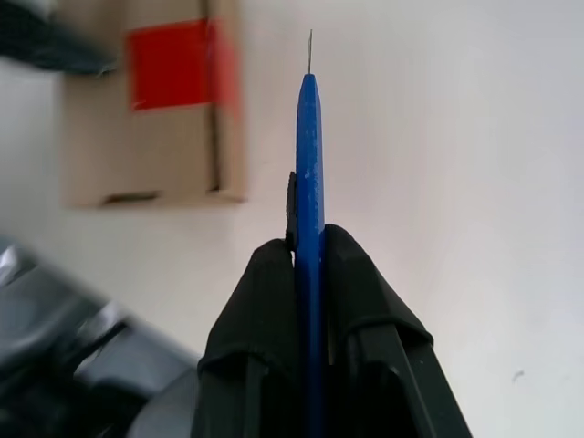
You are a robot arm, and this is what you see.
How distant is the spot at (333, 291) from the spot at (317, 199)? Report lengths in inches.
1.1 inches.
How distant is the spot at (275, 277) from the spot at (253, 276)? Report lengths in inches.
0.2 inches.
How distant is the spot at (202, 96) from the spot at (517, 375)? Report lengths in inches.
9.6 inches.
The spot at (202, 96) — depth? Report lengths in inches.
7.0 inches.
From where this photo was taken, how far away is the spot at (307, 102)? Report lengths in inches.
4.0 inches.
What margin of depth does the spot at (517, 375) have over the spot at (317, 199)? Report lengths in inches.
5.1 inches.
